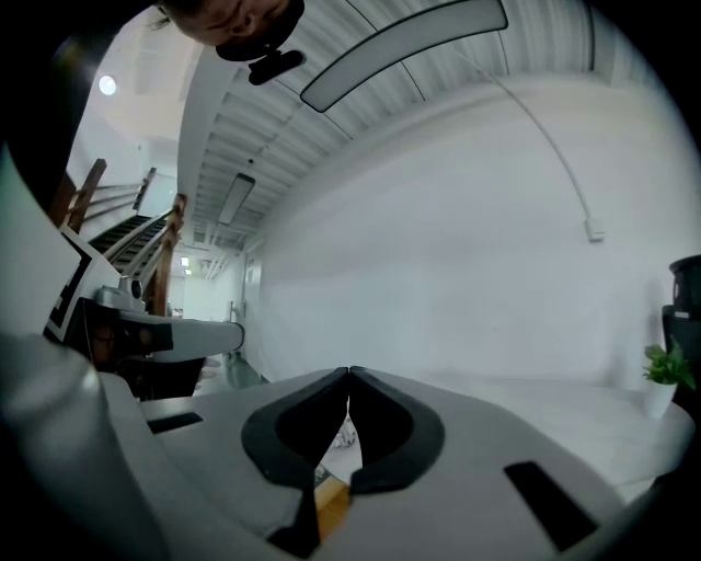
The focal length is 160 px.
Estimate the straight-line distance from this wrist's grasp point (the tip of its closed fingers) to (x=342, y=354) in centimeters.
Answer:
99.4

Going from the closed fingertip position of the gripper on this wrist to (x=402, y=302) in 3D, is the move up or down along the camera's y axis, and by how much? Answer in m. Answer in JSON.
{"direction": "down", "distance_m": 0.058}

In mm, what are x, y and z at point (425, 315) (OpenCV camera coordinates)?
(349, 158, 715)

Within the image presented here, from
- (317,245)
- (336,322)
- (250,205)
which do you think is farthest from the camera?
(250,205)

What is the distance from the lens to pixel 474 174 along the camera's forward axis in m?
0.619

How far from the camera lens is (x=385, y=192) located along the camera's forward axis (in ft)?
3.234

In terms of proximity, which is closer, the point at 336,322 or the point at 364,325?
the point at 364,325

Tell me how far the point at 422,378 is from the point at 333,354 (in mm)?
593

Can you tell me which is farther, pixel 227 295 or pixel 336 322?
pixel 227 295

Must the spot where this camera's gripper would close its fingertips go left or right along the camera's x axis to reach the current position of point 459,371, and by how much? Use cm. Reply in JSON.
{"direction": "right", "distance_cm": 46.5}

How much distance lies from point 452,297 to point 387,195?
0.723m

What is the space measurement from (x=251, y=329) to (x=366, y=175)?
99.30 inches

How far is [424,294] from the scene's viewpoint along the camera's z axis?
0.735m

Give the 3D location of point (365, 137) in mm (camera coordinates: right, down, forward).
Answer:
(142, -1296, 1223)

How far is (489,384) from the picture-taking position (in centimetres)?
47.5

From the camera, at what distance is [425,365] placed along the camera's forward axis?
0.668 m

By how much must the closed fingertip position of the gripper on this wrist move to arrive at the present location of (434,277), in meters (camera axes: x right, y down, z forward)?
(0.396, -0.067, 0.607)

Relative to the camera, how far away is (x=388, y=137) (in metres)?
1.039

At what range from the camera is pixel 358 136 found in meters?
1.296

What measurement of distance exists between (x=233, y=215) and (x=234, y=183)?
764mm

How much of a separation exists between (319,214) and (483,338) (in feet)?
4.894

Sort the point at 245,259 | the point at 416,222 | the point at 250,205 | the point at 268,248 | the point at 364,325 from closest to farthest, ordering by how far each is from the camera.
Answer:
the point at 416,222 < the point at 364,325 < the point at 268,248 < the point at 250,205 < the point at 245,259

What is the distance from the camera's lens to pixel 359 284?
1006mm

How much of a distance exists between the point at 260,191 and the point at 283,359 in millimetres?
2364

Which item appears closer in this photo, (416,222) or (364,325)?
(416,222)

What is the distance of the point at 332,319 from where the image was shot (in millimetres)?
1117

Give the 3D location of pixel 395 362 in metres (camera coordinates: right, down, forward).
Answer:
(0.232, 0.408, 0.766)
